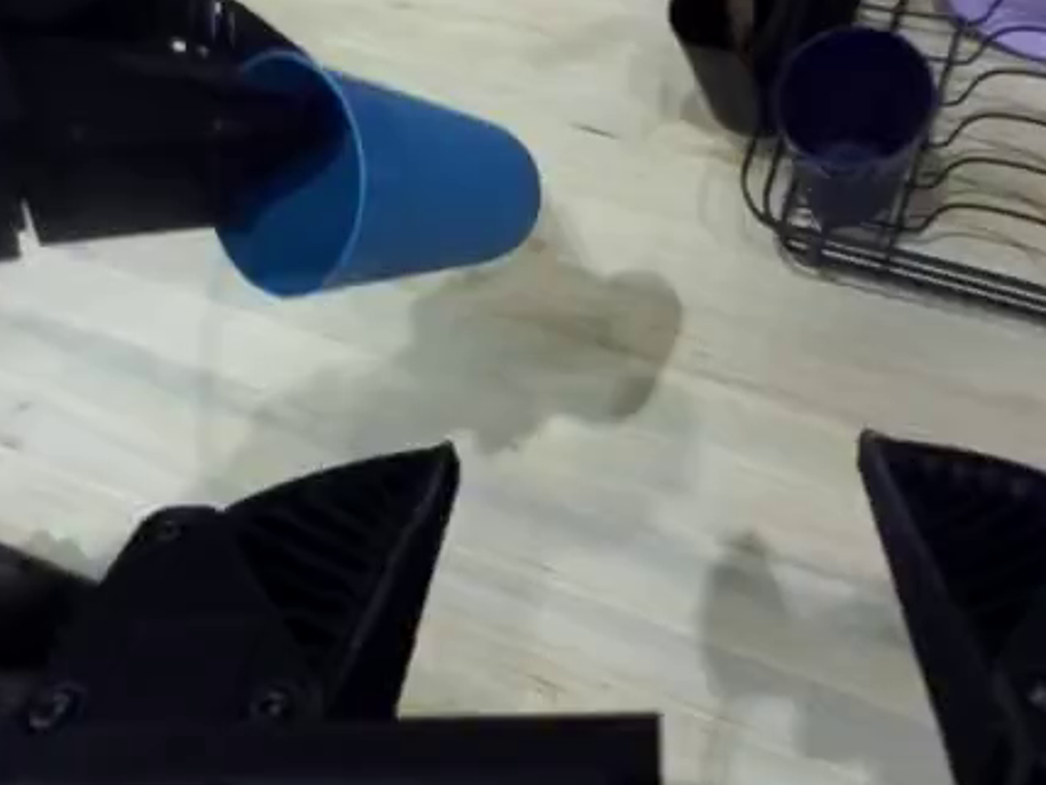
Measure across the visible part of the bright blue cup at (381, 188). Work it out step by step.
Actual span ≈ 9.4 cm
Endpoints: (274, 172), (535, 212)
Span in the image = √((535 − 274)² + (212 − 172)²) = 264 px
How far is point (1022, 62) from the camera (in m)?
0.544
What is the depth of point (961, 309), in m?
0.525
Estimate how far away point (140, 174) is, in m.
0.240
